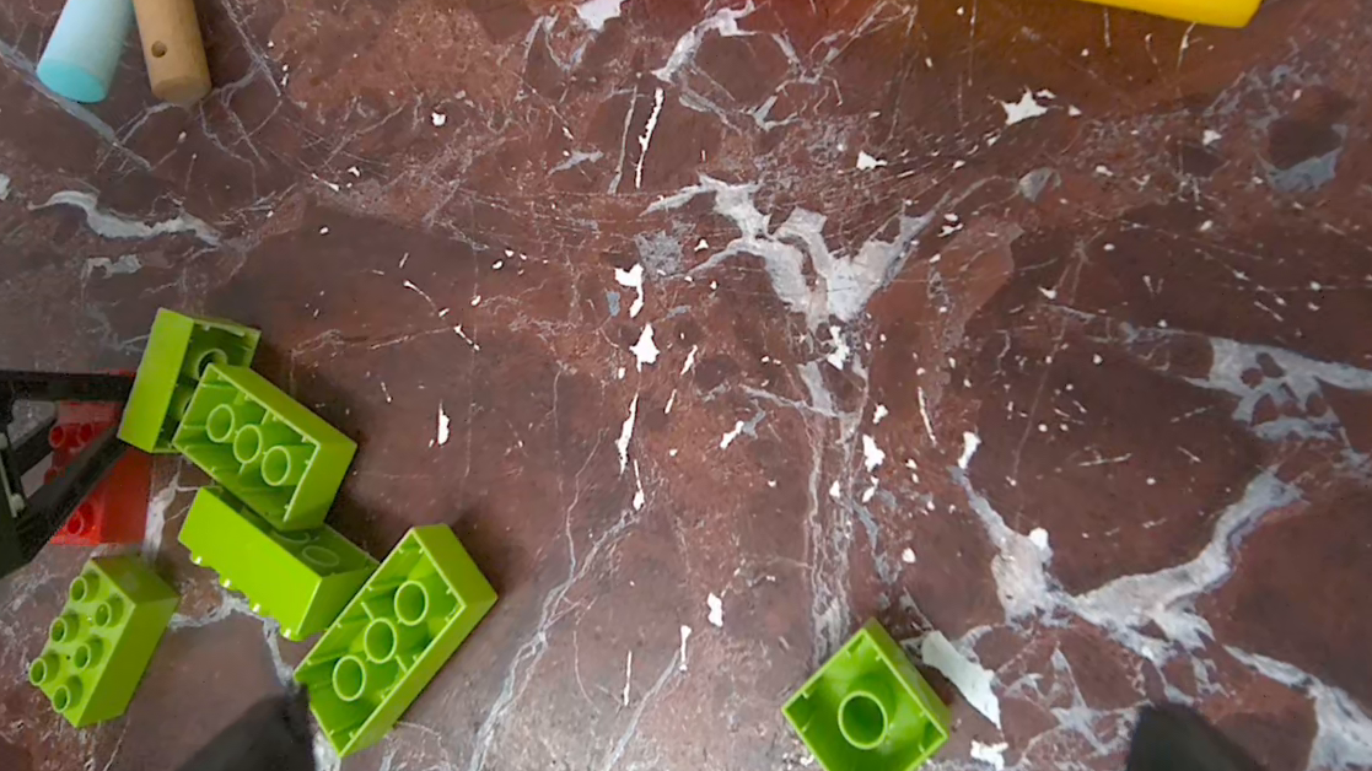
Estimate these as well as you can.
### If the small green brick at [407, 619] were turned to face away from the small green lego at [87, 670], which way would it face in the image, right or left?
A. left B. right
B

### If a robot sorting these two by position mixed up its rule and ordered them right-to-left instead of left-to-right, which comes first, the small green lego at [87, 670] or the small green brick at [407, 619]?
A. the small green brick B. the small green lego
A

